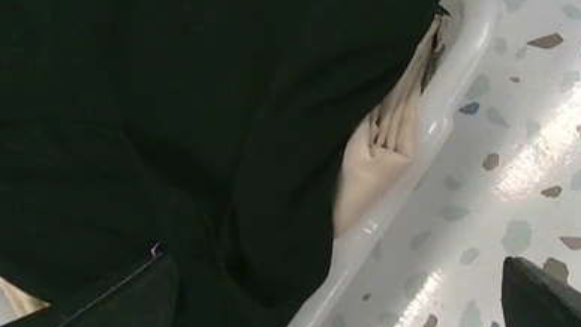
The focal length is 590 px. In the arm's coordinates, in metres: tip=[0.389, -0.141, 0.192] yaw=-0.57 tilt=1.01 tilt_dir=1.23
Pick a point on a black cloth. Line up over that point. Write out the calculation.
Black cloth: pixel (151, 8)
Spot straight below the gripper: (460, 256)
Offset right in the image ≈ -0.095 m
Offset up in the image ≈ 0.096 m
Image right, in the arm's axes = (cos(yaw), sin(yaw)) = (cos(-0.57), sin(-0.57)) = (0.842, -0.540)
Image up, in the arm's axes = (-sin(yaw), cos(yaw)) = (0.540, 0.842)
Move = offset right × image right + offset up × image up = -0.095 × (0.842, -0.540) + 0.096 × (0.540, 0.842) = (-0.028, 0.132) m
New position = tip + move = (0.389, -0.141) + (-0.028, 0.132) = (0.361, -0.009) m
Distance to move = √((-0.028)² + 0.132²) = 0.135 m
Lined up before moving (within 0.02 m)? 0.135 ≥ 0.02, so no
